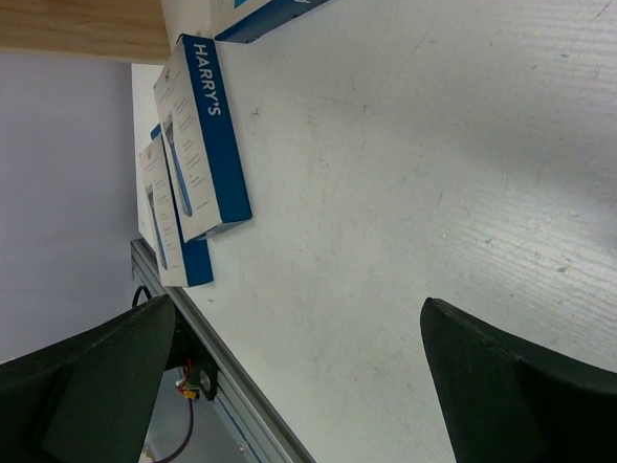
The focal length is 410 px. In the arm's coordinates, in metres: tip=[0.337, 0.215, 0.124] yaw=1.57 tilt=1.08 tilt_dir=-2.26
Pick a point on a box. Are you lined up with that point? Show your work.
Box: at (184, 262)
Spot straight below the gripper: (480, 247)
Error right in the image: about -0.349 m
Error up in the image: about -0.094 m
Image right, in the arm's axes = (cos(yaw), sin(yaw)) = (cos(1.57), sin(1.57)) = (0.001, 1.000)
Image up, in the arm's axes = (-sin(yaw), cos(yaw)) = (-1.000, 0.001)
Move = error right * image right + error up * image up = -0.349 * (0.001, 1.000) + (-0.094) * (-1.000, 0.001) = (0.094, -0.349) m
Target = tip + move = (0.337, 0.215) + (0.094, -0.349) = (0.431, -0.134) m
Distance to move = sqrt(0.094^2 + (-0.349)^2) = 0.361 m
Lined up (within 0.02 m)? 0.361 >= 0.02, so no
